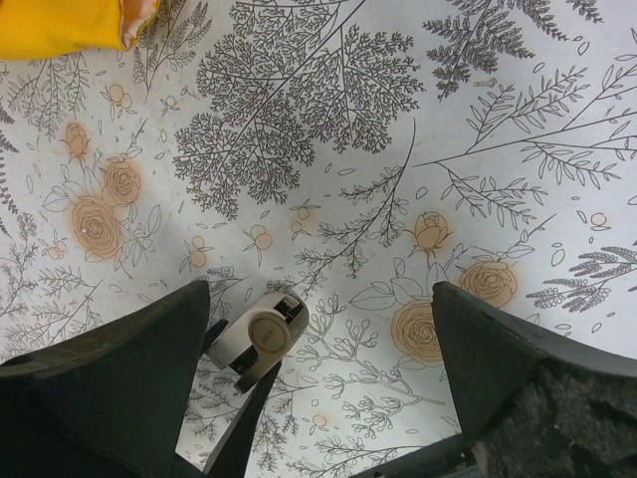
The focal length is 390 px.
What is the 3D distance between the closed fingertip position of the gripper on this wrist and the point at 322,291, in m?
0.074

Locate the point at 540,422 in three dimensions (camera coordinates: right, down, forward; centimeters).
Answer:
(4.3, 3.5, 7.5)

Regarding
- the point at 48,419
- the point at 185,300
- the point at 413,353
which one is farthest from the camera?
the point at 413,353

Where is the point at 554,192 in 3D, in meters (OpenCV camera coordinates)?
(0.105, -0.023, 0.175)

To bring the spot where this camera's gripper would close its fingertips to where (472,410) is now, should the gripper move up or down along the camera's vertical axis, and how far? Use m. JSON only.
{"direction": "down", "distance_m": 0.029}

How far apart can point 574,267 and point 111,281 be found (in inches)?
10.92

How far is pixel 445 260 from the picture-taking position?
198 mm

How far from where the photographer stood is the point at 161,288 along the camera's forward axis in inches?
10.07

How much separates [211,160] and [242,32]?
6.8 centimetres

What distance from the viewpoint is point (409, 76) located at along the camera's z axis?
0.584 ft

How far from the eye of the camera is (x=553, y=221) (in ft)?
0.585

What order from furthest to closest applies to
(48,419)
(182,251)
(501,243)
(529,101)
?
(182,251) → (501,243) → (529,101) → (48,419)

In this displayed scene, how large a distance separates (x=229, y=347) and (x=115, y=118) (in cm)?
15.0

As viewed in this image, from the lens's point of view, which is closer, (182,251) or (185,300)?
(185,300)

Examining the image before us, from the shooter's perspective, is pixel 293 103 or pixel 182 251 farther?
pixel 182 251

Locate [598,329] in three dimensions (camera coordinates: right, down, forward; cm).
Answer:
(13.4, 4.1, 18.6)

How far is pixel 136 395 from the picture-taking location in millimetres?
92

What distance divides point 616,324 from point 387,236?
0.380 ft

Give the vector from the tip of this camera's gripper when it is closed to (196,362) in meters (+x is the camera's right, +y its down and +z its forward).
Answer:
(-0.043, 0.023, -0.014)

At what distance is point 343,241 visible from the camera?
211 mm

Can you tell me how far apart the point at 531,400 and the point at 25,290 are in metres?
0.346

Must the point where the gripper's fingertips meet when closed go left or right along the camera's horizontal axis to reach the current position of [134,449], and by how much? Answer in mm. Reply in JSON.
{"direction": "left", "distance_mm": 44}

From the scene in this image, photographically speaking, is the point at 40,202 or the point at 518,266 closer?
the point at 518,266

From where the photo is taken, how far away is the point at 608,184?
0.551 ft

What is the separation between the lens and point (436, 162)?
0.186m

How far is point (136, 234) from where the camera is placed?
0.817 ft
